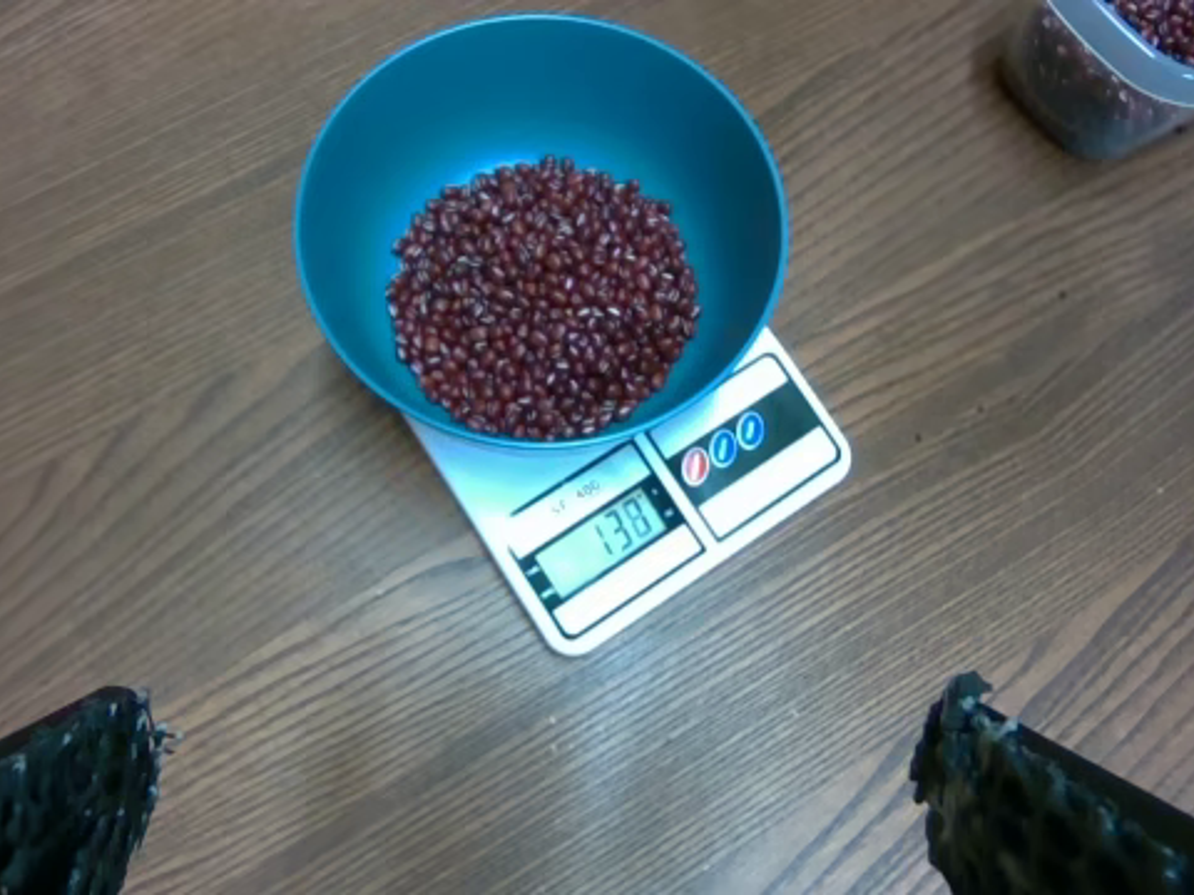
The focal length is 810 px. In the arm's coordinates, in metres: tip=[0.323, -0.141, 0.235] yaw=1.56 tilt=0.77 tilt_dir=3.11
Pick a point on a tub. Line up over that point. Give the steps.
Tub: pixel (1143, 60)
Going straight down, the gripper lands at: (530, 720)
Error right in the image ≈ 0.255 m
Error up in the image ≈ 0.266 m
Image right, in the arm's axes = (cos(yaw), sin(yaw)) = (cos(1.56), sin(1.56)) = (0.011, 1.000)
Image up, in the arm's axes = (-sin(yaw), cos(yaw)) = (-1.000, 0.011)
Move = error right * image right + error up * image up = 0.255 * (0.011, 1.000) + 0.266 * (-1.000, 0.011) = (-0.263, 0.258) m
New position = tip + move = (0.323, -0.141) + (-0.263, 0.258) = (0.060, 0.117) m
Distance to move = sqrt((-0.263)^2 + 0.258^2) = 0.368 m
Lined up to begin with (within 0.02 m)? 0.368 >= 0.02, so no
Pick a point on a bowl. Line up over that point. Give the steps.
Bowl: pixel (347, 172)
Going straight down, the gripper lands at: (530, 720)
Error right in the image ≈ -0.071 m
Error up in the image ≈ 0.192 m
Image right, in the arm's axes = (cos(yaw), sin(yaw)) = (cos(1.56), sin(1.56)) = (0.011, 1.000)
Image up, in the arm's axes = (-sin(yaw), cos(yaw)) = (-1.000, 0.011)
Move = error right * image right + error up * image up = -0.071 * (0.011, 1.000) + 0.192 * (-1.000, 0.011) = (-0.193, -0.069) m
New position = tip + move = (0.323, -0.141) + (-0.193, -0.069) = (0.130, -0.210) m
Distance to move = sqrt((-0.193)^2 + (-0.069)^2) = 0.205 m
Lined up to begin with (within 0.02 m)? 0.205 >= 0.02, so no
